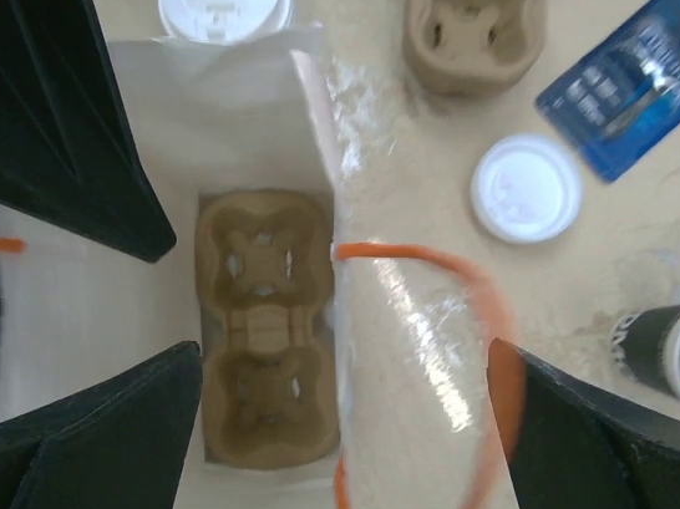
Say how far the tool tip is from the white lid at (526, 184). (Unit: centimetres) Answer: 33.2
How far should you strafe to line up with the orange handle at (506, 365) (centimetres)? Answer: right 4.4
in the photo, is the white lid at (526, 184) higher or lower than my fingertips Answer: higher
